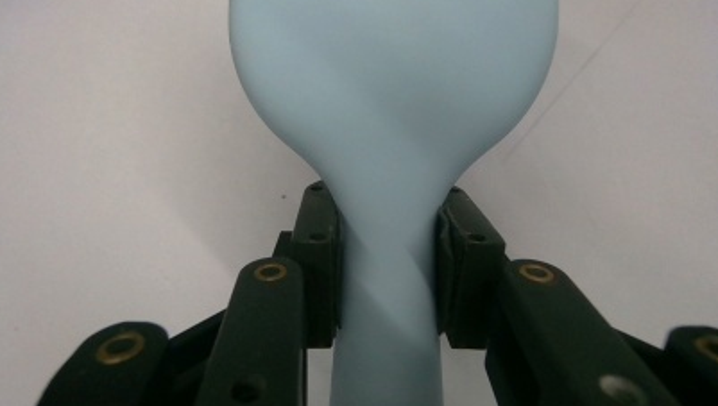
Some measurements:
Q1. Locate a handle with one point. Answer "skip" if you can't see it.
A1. (x=387, y=283)

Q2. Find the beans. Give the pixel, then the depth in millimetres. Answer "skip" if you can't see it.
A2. skip

